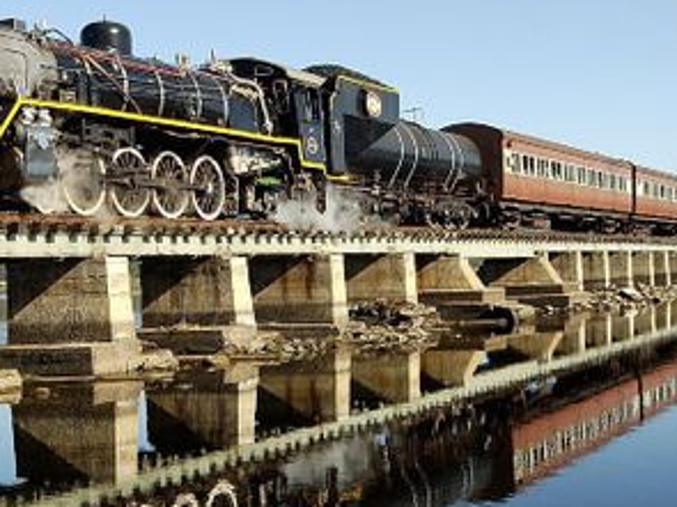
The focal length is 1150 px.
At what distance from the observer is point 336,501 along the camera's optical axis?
1183cm

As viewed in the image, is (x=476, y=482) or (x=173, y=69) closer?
(x=476, y=482)

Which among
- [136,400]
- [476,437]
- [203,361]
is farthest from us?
[203,361]

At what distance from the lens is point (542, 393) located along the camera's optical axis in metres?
20.1

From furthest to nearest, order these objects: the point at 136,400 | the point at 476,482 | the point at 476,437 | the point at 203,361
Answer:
1. the point at 203,361
2. the point at 136,400
3. the point at 476,437
4. the point at 476,482

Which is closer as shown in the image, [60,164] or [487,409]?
[487,409]

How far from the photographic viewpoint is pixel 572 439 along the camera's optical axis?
1566 centimetres

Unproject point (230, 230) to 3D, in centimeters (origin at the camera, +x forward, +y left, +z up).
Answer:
(2438, 230, 49)

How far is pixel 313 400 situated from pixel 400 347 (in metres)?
9.37

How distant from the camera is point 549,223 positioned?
44904 mm

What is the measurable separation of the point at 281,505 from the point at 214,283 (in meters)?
14.0

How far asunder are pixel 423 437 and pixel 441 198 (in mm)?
19991

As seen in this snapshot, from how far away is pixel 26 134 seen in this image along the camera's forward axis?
20.6 metres

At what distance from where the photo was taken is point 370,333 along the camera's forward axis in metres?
29.0

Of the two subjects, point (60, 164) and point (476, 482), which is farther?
point (60, 164)

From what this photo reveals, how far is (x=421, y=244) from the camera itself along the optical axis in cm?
3234

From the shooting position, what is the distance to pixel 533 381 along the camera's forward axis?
21.6 m

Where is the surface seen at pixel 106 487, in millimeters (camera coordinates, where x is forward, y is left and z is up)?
(12631, 2560, -2584)

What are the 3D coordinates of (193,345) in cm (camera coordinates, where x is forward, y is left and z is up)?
(2490, 315, -200)

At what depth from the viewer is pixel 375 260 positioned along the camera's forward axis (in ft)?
106

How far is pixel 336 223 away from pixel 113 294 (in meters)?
9.93

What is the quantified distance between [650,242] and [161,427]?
41.7m

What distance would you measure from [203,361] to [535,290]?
1804 centimetres
